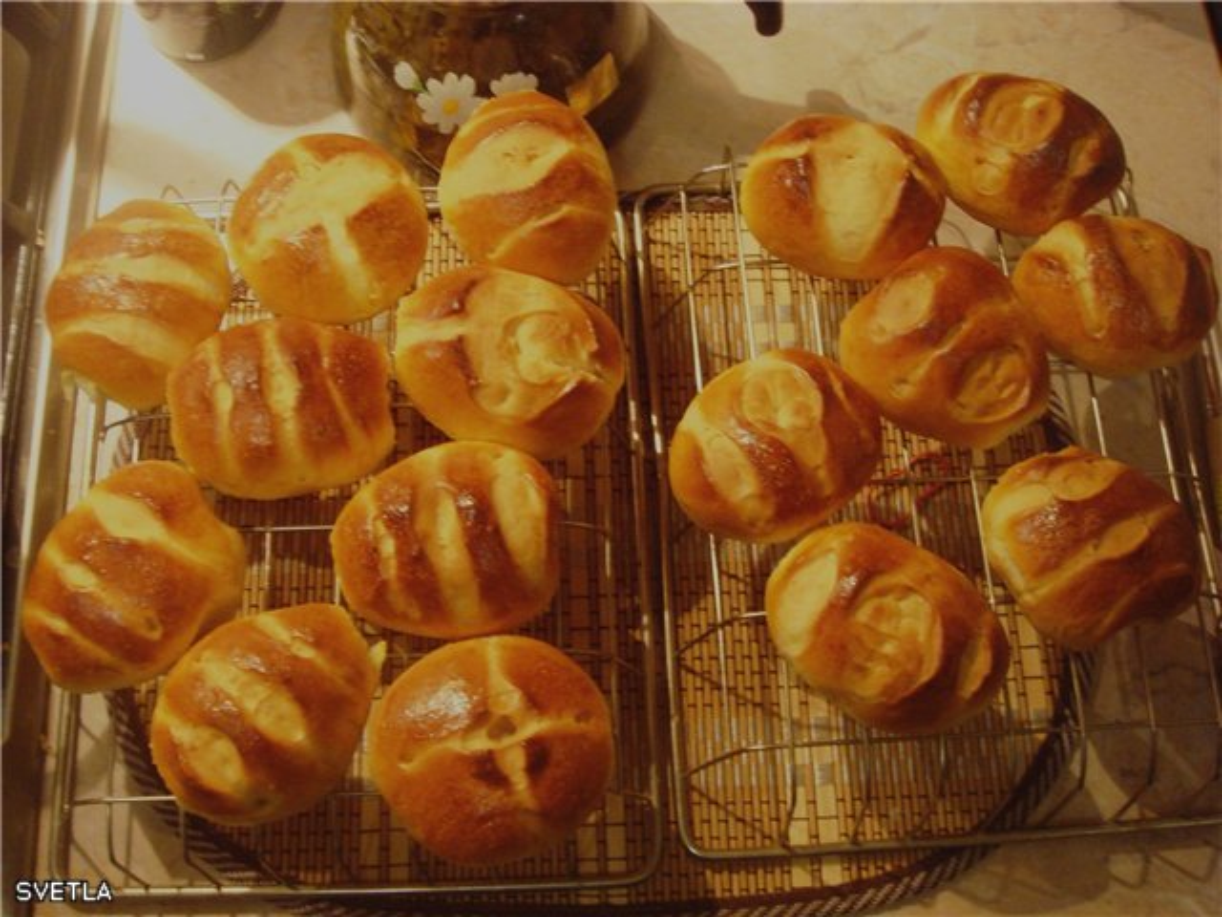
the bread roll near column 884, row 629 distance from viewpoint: 61cm
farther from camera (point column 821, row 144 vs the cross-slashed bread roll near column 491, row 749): Point column 821, row 144
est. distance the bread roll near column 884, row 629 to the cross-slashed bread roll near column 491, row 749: 16cm
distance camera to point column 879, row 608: 62cm
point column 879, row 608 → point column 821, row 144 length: 21cm
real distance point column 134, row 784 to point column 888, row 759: 32cm
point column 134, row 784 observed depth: 67cm
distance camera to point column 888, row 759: 67cm
